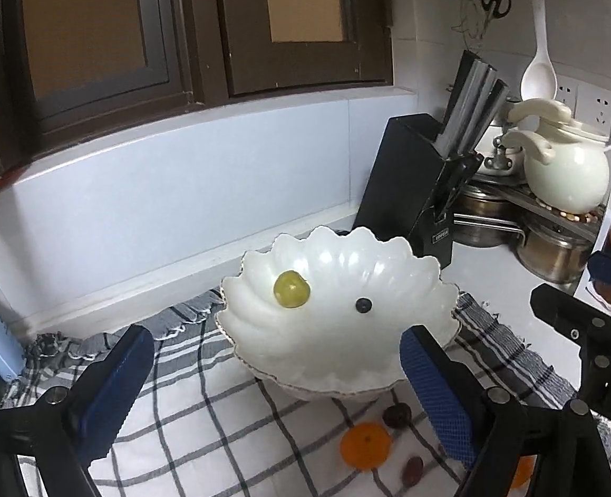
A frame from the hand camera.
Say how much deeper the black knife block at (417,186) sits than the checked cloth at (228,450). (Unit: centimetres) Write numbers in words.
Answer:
fourteen centimetres
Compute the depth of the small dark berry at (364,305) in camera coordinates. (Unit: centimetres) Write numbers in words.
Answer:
forty-two centimetres
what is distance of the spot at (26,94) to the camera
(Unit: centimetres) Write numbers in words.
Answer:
thirty-one centimetres
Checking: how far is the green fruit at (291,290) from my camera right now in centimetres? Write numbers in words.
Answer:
forty-two centimetres
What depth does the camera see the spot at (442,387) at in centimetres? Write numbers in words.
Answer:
eight centimetres
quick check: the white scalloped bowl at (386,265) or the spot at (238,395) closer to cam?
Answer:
the spot at (238,395)
